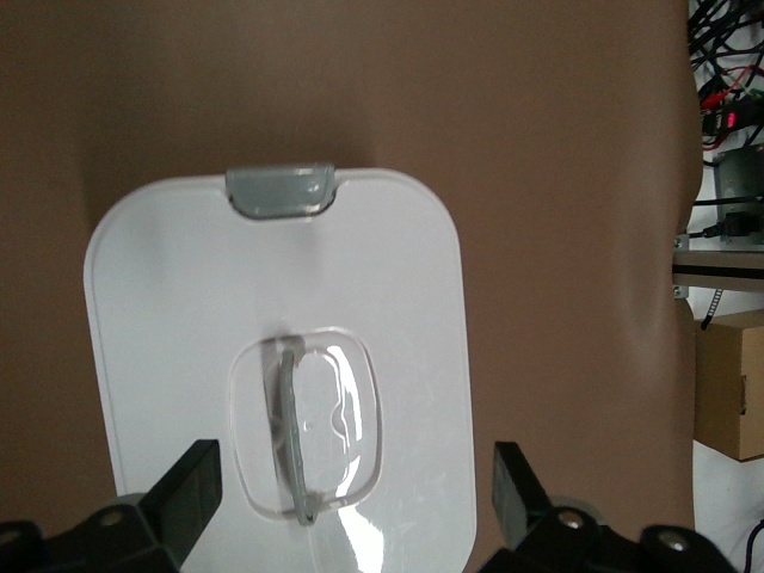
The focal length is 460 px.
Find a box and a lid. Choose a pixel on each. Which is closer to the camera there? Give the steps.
Box: at (731, 349), depth: about 56.2 cm
Lid: at (295, 337), depth: about 29.6 cm
Depths: 29.6 < 56.2
Answer: lid
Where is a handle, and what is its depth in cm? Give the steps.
Pixel: (303, 504)
Edge pixels: (282, 354), (306, 526)
Span in pixels = sqrt((306 - 282)^2 + (526 - 354)^2) = 174 px
Real span: about 11.5 cm
Depth = focal length * real span / span in pixels = 460 * 11.5 / 174 = 30.4 cm
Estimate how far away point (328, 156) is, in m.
0.44
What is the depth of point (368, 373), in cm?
31.5
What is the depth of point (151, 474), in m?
0.28
